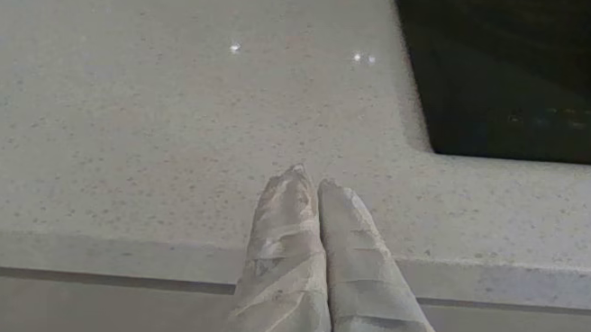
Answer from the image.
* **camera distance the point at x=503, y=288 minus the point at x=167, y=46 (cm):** -14.9
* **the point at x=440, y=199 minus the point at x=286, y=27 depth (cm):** -16.1
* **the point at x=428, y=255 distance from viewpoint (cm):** 37.0
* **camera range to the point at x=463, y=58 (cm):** 54.5
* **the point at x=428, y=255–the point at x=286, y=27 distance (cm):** 28.7
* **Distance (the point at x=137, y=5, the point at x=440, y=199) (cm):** 35.7
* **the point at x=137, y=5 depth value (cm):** 58.3
